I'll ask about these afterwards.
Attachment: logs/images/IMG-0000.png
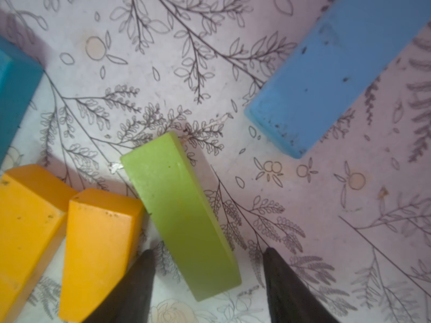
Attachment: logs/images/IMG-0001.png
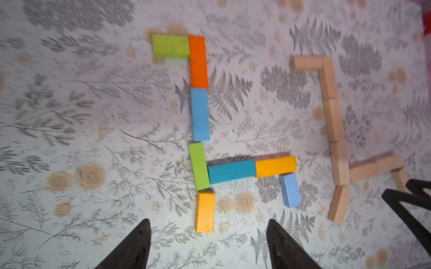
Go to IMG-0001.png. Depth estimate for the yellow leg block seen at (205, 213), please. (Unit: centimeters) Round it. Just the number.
25
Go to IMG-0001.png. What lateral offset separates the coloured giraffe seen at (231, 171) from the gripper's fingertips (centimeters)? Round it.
right 4
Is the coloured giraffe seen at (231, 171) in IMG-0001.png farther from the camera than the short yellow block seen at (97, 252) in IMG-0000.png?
Yes.
